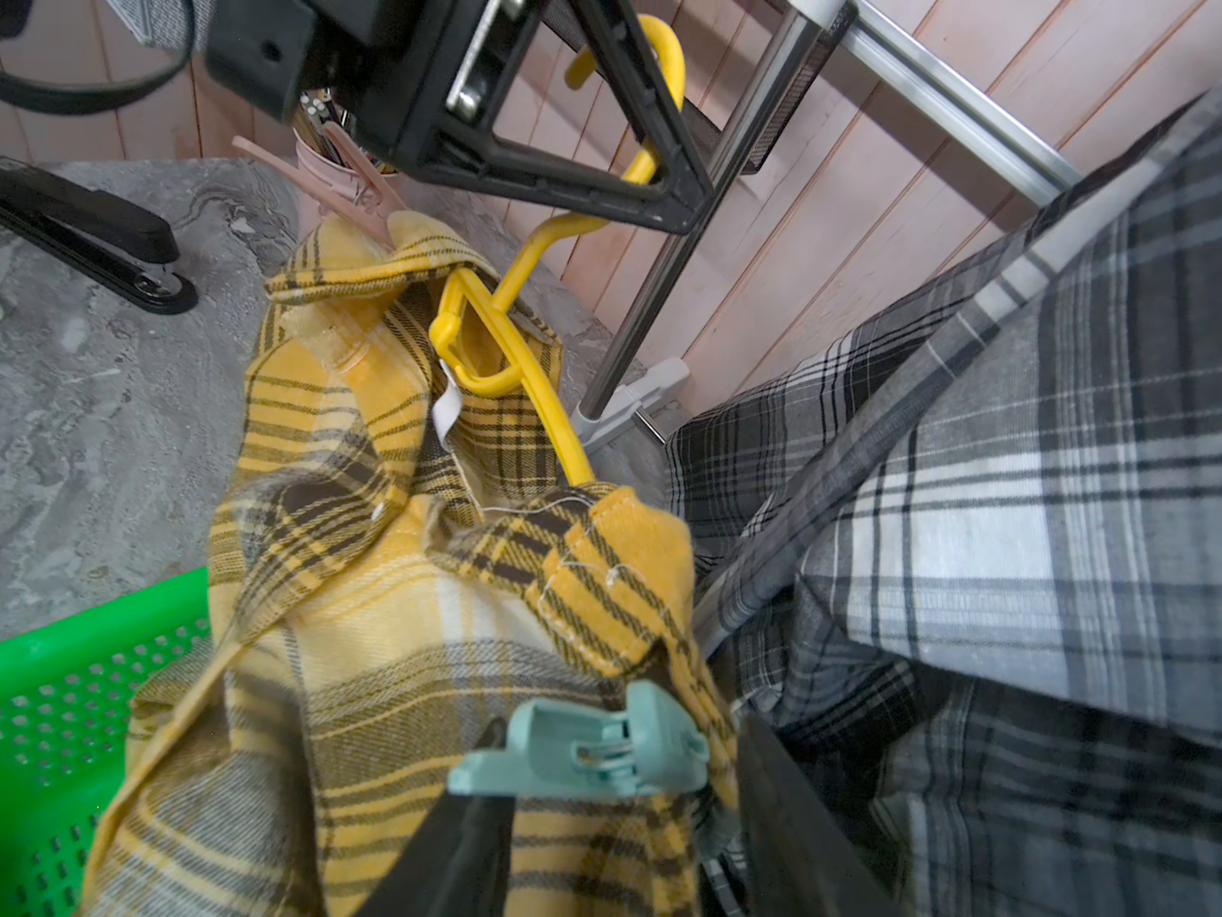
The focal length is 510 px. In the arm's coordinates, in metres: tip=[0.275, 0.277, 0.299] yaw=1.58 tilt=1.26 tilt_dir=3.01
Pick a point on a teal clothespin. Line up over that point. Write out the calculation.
Teal clothespin: pixel (625, 753)
Spot straight below the gripper: (633, 745)
Gap right in the image: about -0.004 m
Gap up in the image: about -0.002 m
Image right, in the arm's axes = (cos(yaw), sin(yaw)) = (cos(1.58), sin(1.58)) = (-0.009, 1.000)
Image up, in the arm's axes = (-sin(yaw), cos(yaw)) = (-1.000, -0.009)
Move = gap right * image right + gap up * image up = -0.004 * (-0.009, 1.000) + (-0.002) * (-1.000, -0.009) = (0.002, -0.004) m
Goal = tip + move = (0.275, 0.277) + (0.002, -0.004) = (0.277, 0.273) m
Length of the move = sqrt(0.002^2 + (-0.004)^2) = 0.004 m
Lined up to begin with (within 0.02 m)? 0.004 < 0.02, so yes
